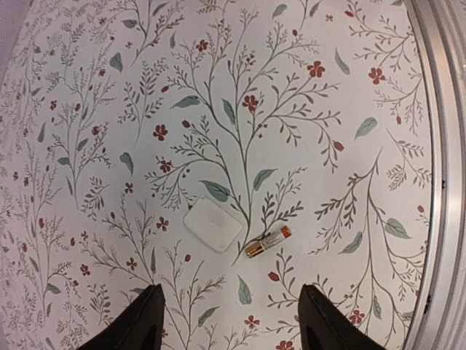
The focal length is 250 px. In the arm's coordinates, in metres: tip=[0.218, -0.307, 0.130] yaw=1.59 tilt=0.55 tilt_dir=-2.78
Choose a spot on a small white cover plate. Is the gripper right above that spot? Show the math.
Small white cover plate: at (207, 222)
Going straight down, the gripper lands at: (259, 242)
Error right in the image ≈ -0.048 m
Error up in the image ≈ 0.016 m
Image right, in the arm's axes = (cos(yaw), sin(yaw)) = (cos(1.59), sin(1.59)) = (-0.019, 1.000)
Image up, in the arm's axes = (-sin(yaw), cos(yaw)) = (-1.000, -0.019)
Move = error right * image right + error up * image up = -0.048 * (-0.019, 1.000) + 0.016 * (-1.000, -0.019) = (-0.015, -0.048) m
New position = tip + move = (0.218, -0.307) + (-0.015, -0.048) = (0.203, -0.355) m
Distance to move = sqrt((-0.015)^2 + (-0.048)^2) = 0.050 m
Lined up (within 0.02 m)? 0.050 >= 0.02, so no
